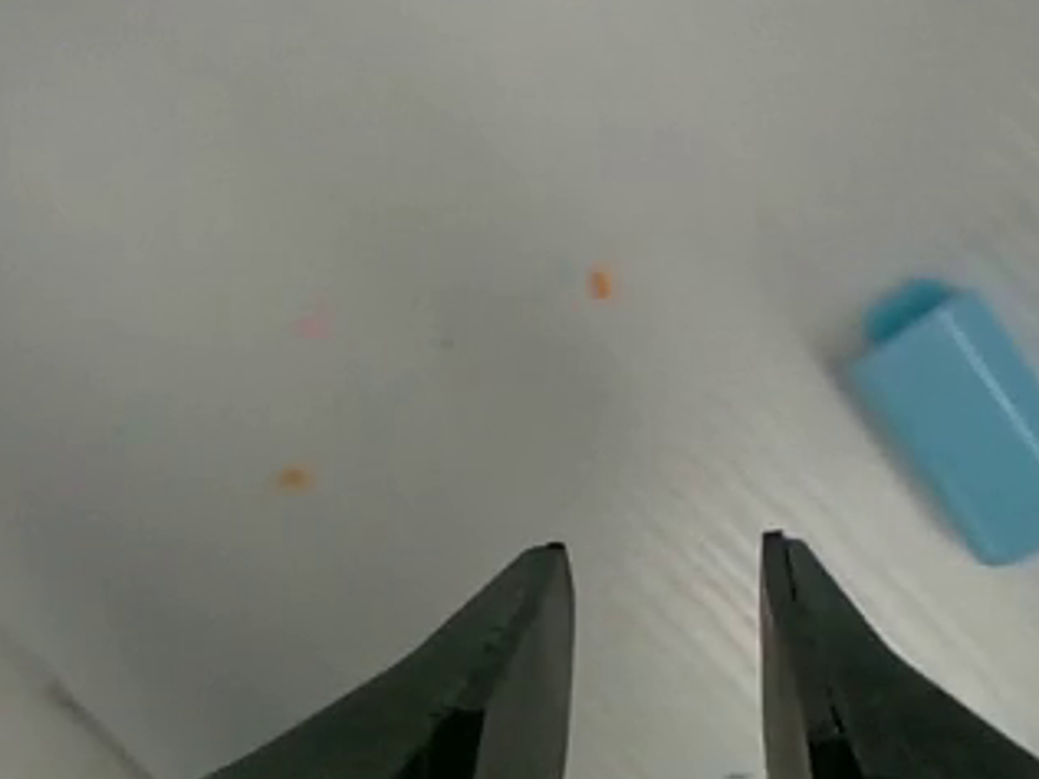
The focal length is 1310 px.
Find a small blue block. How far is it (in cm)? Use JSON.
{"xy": [948, 389], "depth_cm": 20.8}
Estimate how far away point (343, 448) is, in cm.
23.5
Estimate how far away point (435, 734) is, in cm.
8.9
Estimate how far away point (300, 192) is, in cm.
22.8
